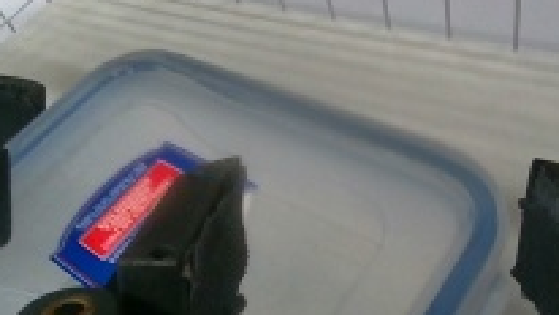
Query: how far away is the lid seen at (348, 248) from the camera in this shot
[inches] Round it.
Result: 7 inches.
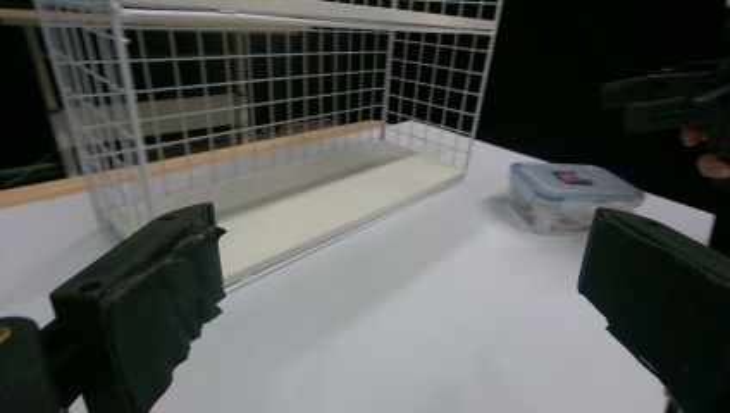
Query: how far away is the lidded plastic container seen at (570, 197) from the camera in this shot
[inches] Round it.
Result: 15 inches.
